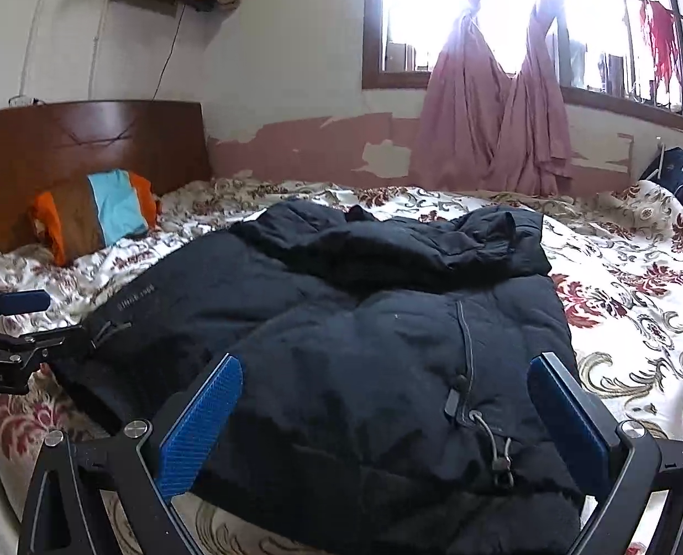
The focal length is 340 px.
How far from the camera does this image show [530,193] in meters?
1.200

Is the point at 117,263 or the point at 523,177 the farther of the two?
the point at 523,177

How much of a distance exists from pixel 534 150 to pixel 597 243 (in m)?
0.532

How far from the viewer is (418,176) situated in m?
1.392

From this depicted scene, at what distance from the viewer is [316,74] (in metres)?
1.415

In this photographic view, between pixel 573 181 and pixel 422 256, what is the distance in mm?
1226

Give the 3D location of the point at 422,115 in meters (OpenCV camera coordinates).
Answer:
(0.327, -0.678, 1.293)

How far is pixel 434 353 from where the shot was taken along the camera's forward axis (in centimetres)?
21.7

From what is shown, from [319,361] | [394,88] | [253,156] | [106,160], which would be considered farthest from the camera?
[253,156]

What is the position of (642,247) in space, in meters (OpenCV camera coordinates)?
(0.961, -0.086, 0.779)

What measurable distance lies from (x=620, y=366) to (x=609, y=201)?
111.3cm

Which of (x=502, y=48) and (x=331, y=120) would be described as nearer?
(x=502, y=48)

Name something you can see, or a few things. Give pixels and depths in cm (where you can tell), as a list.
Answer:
- drawcord toggle (499,461)
- black padded jacket (380,328): 24.0 cm

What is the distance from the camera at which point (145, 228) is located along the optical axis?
103.8cm

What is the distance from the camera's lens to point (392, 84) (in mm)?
1321

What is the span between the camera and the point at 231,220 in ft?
3.916

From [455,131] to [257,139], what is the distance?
3.214 ft

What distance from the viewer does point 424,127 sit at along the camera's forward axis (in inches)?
51.39
